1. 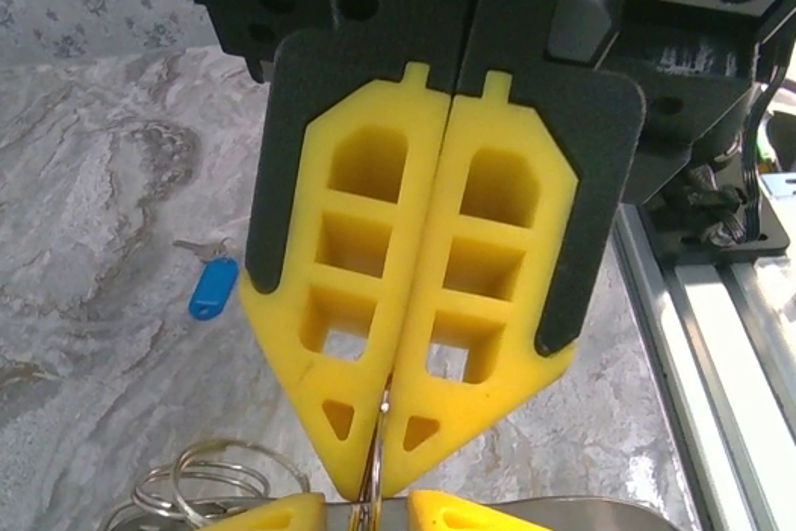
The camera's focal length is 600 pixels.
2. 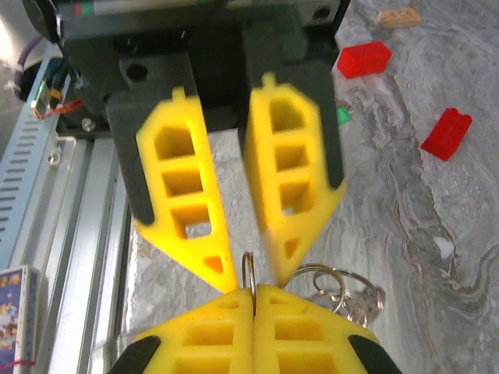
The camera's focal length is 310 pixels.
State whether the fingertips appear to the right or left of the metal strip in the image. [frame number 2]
Right.
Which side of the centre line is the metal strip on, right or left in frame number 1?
Right.
